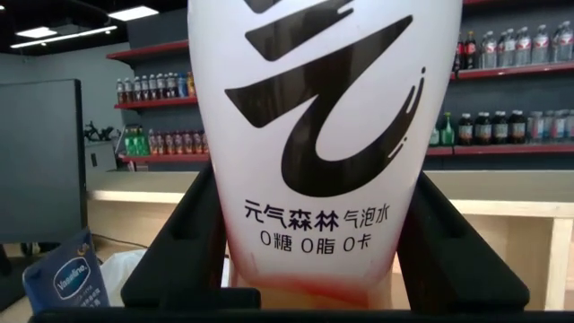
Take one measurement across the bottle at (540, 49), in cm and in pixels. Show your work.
Actual size ≈ 19.5 cm
Opposite edges: (540, 25), (540, 63)
Size in the image = 63 − 25 = 38 px
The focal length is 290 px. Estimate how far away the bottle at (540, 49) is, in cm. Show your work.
Distance from the camera = focal length × actual size / size in the image = 290 × 19.5 / 38 = 148.8 cm
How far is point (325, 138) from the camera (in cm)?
6.2
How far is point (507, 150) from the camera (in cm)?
157.3
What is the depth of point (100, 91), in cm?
320.8
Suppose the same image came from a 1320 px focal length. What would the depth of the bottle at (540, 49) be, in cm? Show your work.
Distance from the camera = focal length × actual size / size in the image = 1320 × 19.5 / 38 = 677.4 cm
